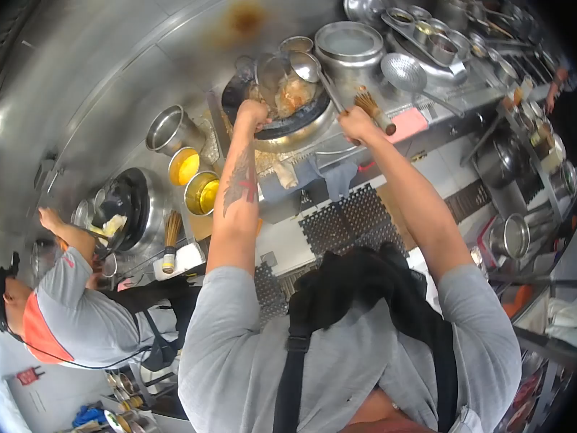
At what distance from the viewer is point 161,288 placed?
2.598 ft

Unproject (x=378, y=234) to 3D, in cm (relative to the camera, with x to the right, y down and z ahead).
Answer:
(60.8, 11.4, 139.5)

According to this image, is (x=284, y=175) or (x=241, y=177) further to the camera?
(x=284, y=175)

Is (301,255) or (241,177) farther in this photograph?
(301,255)

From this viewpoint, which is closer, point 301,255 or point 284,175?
point 284,175

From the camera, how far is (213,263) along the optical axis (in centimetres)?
32.9

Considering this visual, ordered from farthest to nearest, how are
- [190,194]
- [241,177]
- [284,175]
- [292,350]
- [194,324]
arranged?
1. [190,194]
2. [284,175]
3. [241,177]
4. [194,324]
5. [292,350]

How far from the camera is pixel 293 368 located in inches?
7.42

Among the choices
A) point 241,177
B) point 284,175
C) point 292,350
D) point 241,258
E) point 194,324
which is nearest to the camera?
point 292,350

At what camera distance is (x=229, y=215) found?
1.228 ft

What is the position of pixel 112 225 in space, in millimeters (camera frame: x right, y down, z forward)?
(-914, 37, 885)

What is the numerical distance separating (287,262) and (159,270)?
0.88 metres

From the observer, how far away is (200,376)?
0.17m

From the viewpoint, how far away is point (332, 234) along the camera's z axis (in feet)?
4.84

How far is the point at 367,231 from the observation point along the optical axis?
1421 millimetres

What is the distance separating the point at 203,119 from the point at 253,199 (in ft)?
2.69

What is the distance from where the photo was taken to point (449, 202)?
4.326 ft

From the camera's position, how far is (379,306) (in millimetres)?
289

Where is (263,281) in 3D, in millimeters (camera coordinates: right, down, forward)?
(-176, 465, 1534)

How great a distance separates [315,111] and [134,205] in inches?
38.36

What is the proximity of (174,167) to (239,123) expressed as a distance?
572 millimetres

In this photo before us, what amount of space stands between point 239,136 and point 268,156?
50.9 centimetres

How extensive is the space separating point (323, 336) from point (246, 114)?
429 mm
